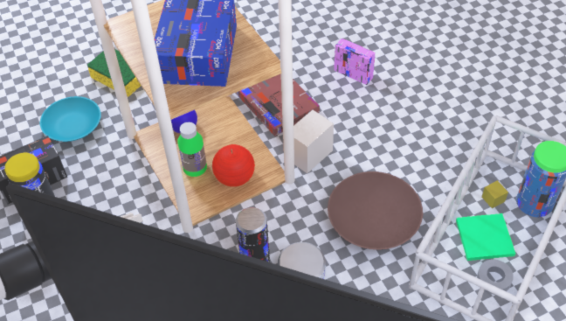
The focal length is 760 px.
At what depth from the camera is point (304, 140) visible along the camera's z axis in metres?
1.443

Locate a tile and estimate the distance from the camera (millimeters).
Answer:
[485,237], 1383 millimeters

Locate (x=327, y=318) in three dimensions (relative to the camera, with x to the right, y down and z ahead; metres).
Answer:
(0.049, 0.176, 0.843)

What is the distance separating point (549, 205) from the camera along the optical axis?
4.556ft

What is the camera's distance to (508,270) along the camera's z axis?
4.356 ft

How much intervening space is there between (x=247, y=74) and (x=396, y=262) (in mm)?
436

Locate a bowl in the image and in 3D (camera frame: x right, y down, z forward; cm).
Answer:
(70, 118), at (-44.5, -8.8, 160.0)

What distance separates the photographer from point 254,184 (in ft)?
4.846

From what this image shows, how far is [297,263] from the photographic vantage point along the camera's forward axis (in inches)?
52.35

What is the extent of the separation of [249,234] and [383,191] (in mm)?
319

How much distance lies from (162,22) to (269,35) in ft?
1.803

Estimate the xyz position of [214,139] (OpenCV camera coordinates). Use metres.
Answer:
(-0.140, -0.043, 1.551)

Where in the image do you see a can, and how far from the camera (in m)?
[252,233], 1.260 m

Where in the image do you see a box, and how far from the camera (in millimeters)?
(196, 39), 1206 millimeters

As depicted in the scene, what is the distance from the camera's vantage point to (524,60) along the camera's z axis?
1.684 metres

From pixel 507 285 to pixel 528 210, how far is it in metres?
0.172

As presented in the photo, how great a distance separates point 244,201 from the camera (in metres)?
1.459

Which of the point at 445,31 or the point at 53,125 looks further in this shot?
the point at 445,31

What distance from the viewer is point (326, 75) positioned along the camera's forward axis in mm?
1668
